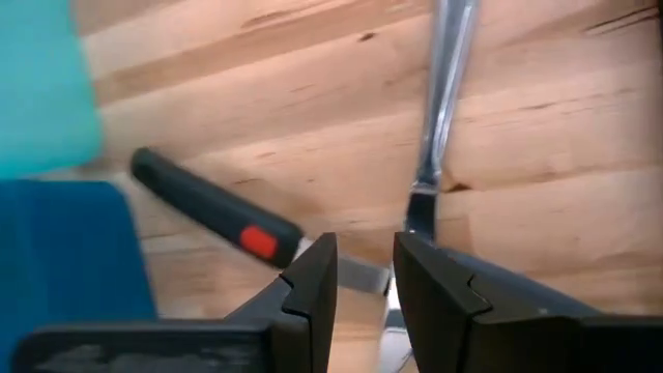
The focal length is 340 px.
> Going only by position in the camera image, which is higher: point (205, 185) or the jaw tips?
point (205, 185)
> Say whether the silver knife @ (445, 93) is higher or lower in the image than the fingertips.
higher
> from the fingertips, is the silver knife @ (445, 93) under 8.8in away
yes
